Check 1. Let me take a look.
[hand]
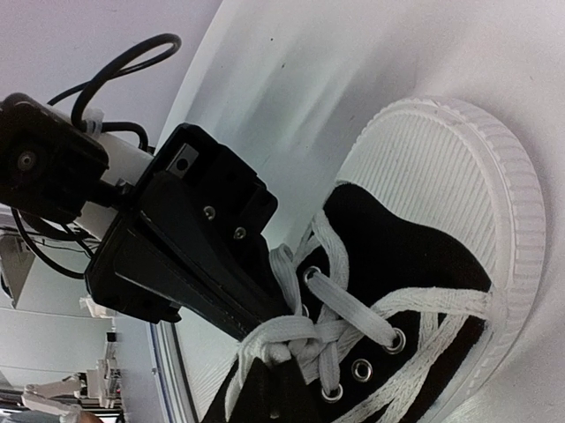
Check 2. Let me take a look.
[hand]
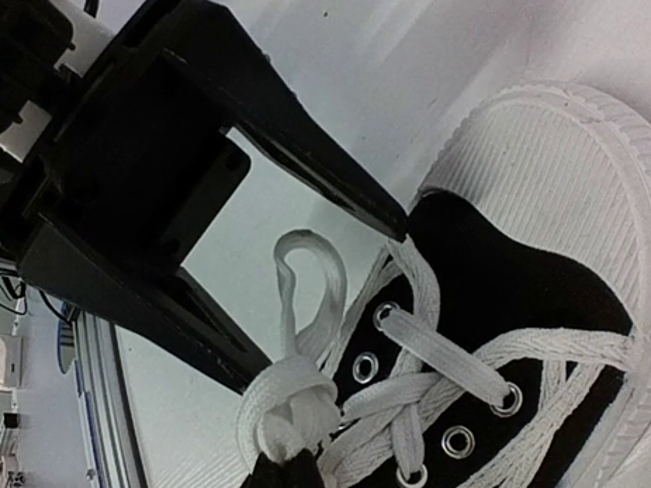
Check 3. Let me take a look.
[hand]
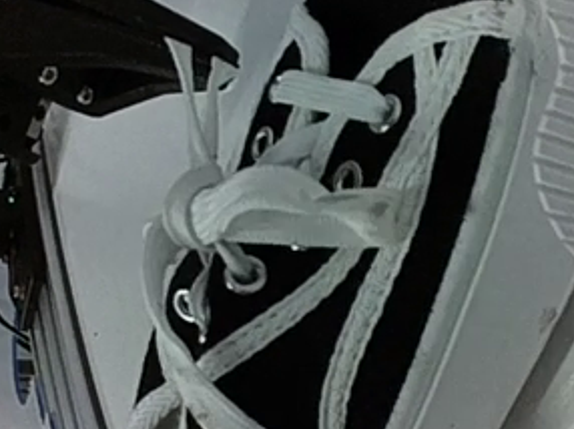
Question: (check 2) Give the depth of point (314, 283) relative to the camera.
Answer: From the lens, point (314, 283) is about 9.1 inches away.

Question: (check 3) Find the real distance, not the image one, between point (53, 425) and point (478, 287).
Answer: A straight line from point (53, 425) to point (478, 287) would be 17.1 inches long.

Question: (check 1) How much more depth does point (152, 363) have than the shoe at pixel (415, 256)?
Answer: Along the optical axis, point (152, 363) is offset behind the shoe at pixel (415, 256) by 12.2 inches.

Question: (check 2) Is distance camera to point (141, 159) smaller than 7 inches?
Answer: yes

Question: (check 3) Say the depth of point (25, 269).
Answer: Point (25, 269) lies at roughly 21.8 inches from the camera.

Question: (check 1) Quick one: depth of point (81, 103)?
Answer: Judging by eye, point (81, 103) is 3.7 inches from the camera.

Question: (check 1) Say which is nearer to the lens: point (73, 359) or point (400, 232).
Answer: Comparing point (73, 359) and point (400, 232), the smaller distance from the camera belongs to point (400, 232).

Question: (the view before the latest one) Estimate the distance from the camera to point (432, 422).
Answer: Point (432, 422) is at a depth of 4.6 inches.

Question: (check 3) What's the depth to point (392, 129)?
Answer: The distance from the camera to point (392, 129) is 5.4 inches.

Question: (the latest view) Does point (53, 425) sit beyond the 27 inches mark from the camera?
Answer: no

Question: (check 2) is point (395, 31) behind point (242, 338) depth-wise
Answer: yes

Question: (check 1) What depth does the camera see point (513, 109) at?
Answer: Measured from the camera, point (513, 109) is 3.7 inches away.

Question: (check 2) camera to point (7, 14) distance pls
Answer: The camera is separated from point (7, 14) by 3.1 inches.

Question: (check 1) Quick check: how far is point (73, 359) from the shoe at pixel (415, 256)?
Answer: Measured point to point, point (73, 359) and the shoe at pixel (415, 256) are 86.9 inches apart.

